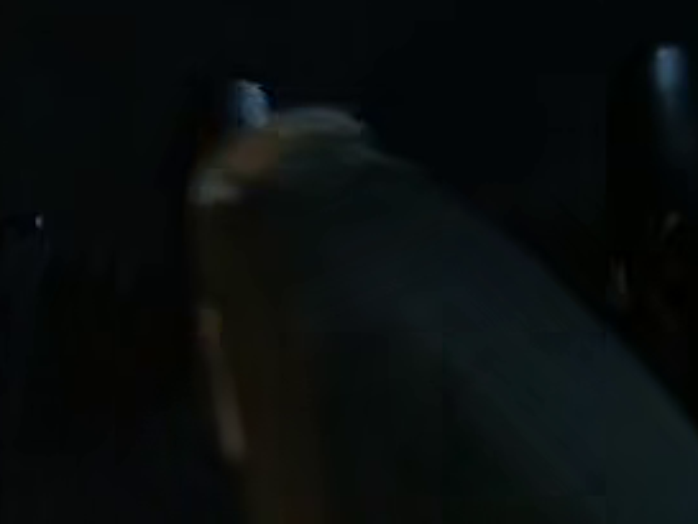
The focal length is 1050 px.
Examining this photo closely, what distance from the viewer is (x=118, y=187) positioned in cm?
57.2

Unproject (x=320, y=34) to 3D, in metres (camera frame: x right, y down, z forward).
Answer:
(-0.015, -0.126, 0.564)

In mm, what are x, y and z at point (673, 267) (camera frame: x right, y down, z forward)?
(32, 0, 106)

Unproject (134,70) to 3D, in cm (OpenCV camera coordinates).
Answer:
(-11.8, -10.6, 56.0)

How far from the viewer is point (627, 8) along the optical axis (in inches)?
22.83

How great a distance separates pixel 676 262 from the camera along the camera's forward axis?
0.11m

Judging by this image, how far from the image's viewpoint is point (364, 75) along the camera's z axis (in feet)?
1.88

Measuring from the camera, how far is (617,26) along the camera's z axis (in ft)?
1.91

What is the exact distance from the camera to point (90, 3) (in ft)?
1.80

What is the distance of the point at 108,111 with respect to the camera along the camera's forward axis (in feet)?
1.85

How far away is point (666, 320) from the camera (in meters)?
0.11

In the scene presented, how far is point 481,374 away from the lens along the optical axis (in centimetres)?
13.1
